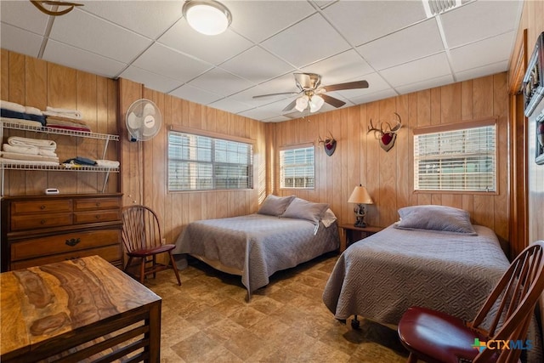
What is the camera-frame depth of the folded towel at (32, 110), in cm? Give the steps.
Edges: (25, 109), (42, 112)
True size parallel to the image plane ≈ 16.0 cm
Size in pixels = sqrt((42 - 25)^2 + (112 - 109)^2) = 17 px
Focal length ≈ 250 px
Distance from the camera = focal length * true size / size in pixels = 250 * 16.0 / 17 = 235.3 cm
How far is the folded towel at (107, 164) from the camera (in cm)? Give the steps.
Edges: (96, 162), (119, 165)
True size parallel to the image plane ≈ 25.8 cm
Size in pixels = sqrt((119 - 96)^2 + (165 - 162)^2) = 23 px
Distance from the camera = focal length * true size / size in pixels = 250 * 25.8 / 23 = 280.4 cm
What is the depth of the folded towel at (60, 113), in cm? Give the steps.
Edges: (43, 111), (82, 116)
True size parallel to the image plane ≈ 39.1 cm
Size in pixels = sqrt((82 - 43)^2 + (116 - 111)^2) = 39 px
Distance from the camera = focal length * true size / size in pixels = 250 * 39.1 / 39 = 250.6 cm
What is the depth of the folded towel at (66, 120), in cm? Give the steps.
Edges: (46, 119), (86, 122)
True size parallel to the image plane ≈ 38.8 cm
Size in pixels = sqrt((86 - 46)^2 + (122 - 119)^2) = 40 px
Distance from the camera = focal length * true size / size in pixels = 250 * 38.8 / 40 = 242.5 cm
